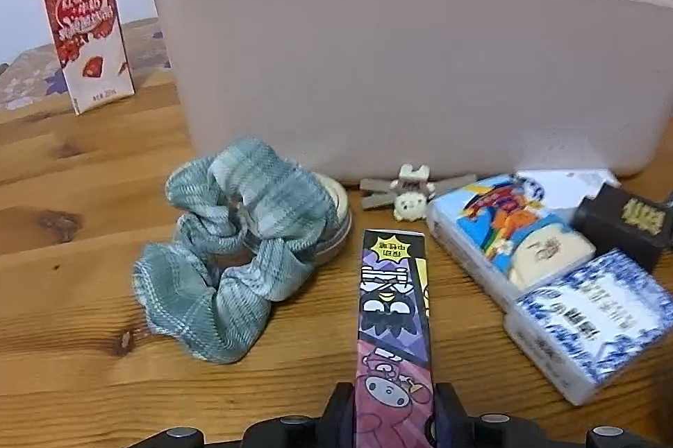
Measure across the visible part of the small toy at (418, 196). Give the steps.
Real size ≈ 2.6 cm
Edge pixels: (418, 168), (418, 219)
Size in the image = 219 - 168 = 51 px
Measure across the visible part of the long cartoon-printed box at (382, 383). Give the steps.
Real size ≈ 2.2 cm
Edge pixels: (355, 383), (432, 383)
Size in the image = 432 - 355 = 77 px
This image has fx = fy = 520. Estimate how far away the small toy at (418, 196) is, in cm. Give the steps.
Depth = focal length * real size / size in the image = 520 * 2.6 / 51 = 26.5 cm
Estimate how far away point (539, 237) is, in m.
0.22
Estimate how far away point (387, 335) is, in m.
0.16
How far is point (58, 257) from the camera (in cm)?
23.6
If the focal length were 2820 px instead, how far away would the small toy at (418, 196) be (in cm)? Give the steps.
Depth = focal length * real size / size in the image = 2820 * 2.6 / 51 = 143.8 cm
